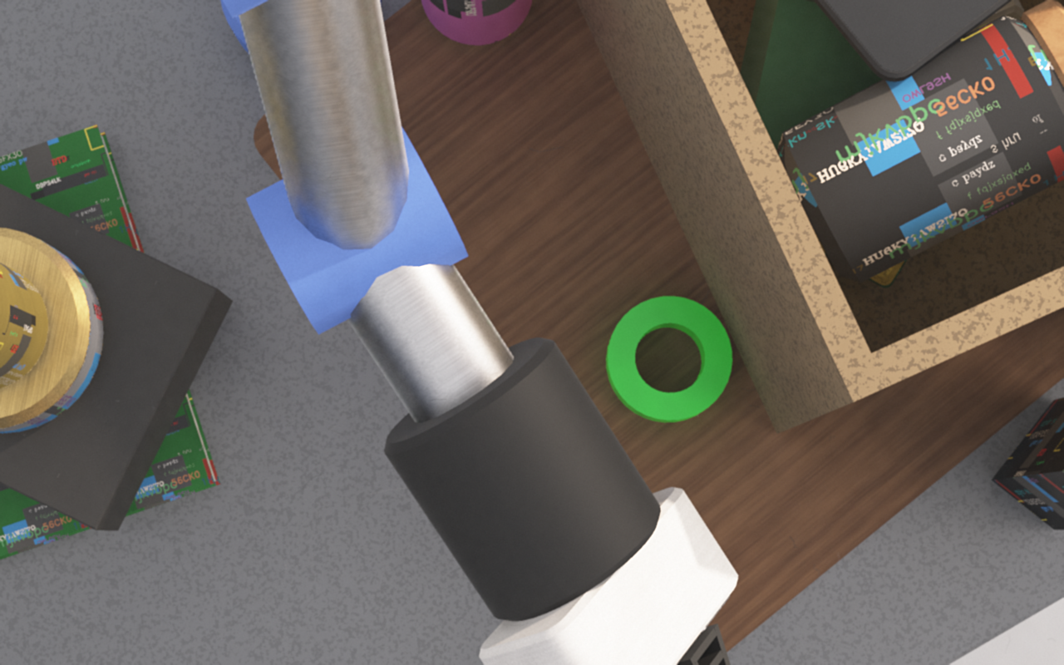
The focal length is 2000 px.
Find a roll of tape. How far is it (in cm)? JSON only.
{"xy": [683, 321], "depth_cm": 91.4}
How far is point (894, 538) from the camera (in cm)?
92.4
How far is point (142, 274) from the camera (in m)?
0.870
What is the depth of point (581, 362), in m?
0.931
